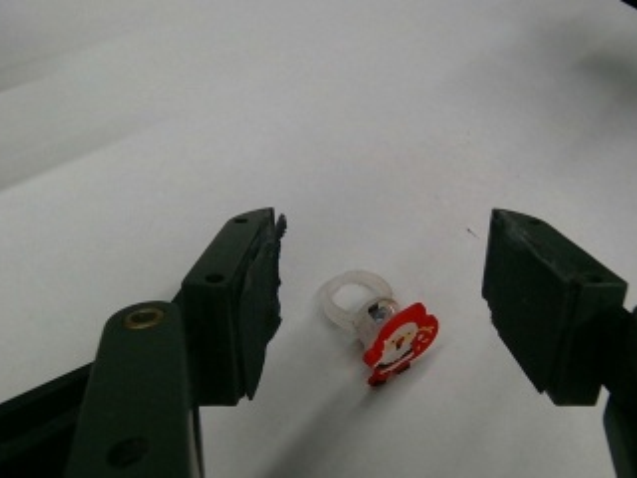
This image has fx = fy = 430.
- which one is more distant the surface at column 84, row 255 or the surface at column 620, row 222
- The surface at column 620, row 222.
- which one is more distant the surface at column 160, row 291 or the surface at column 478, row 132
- The surface at column 478, row 132.
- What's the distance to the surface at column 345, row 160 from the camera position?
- Roughly 16.7 centimeters.
